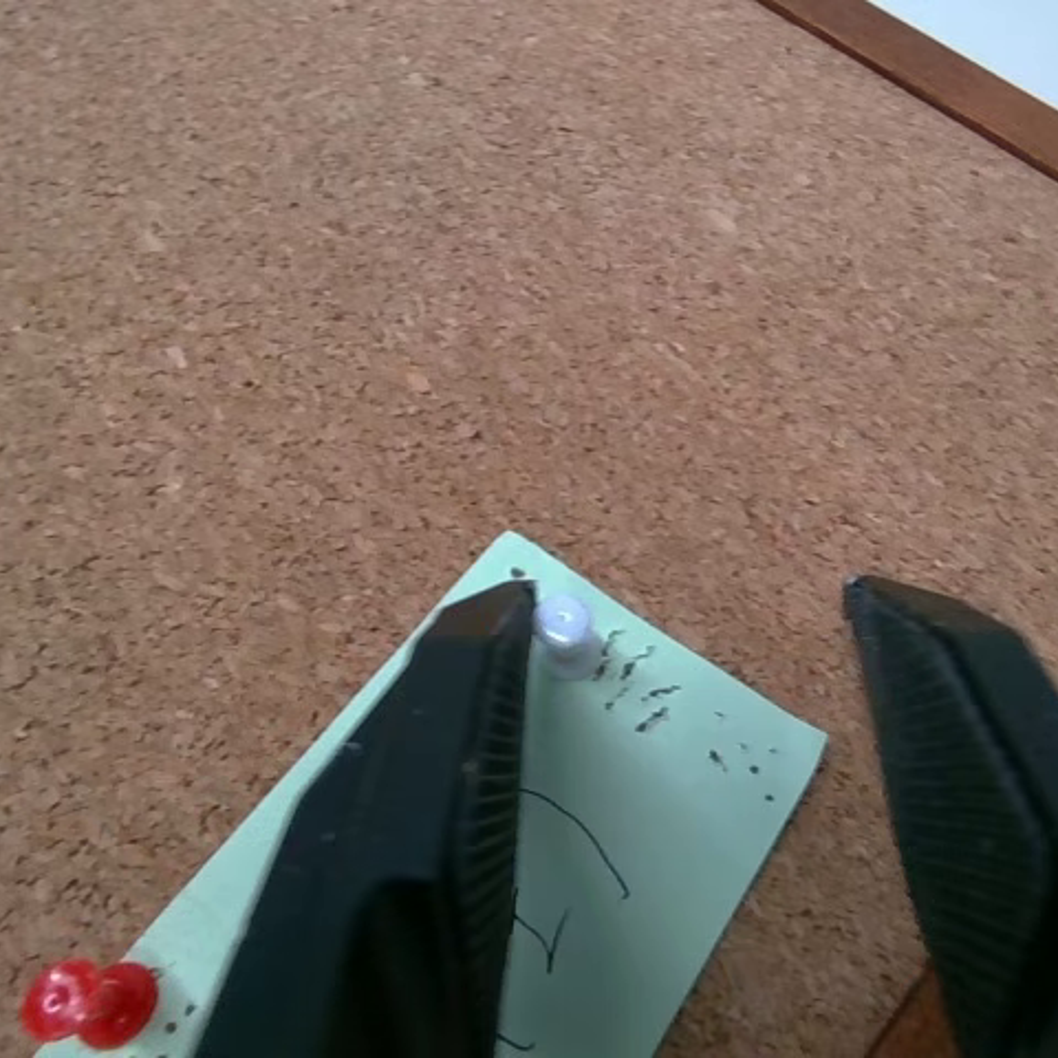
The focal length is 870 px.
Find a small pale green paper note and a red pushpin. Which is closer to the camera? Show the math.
Small pale green paper note: pixel (668, 776), depth ≈ 10.3 cm
Red pushpin: pixel (80, 1001), depth ≈ 7.8 cm
Depths: 7.8 < 10.3
Closer: red pushpin
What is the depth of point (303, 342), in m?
0.132
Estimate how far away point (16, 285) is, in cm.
13.2
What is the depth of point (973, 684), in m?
0.080
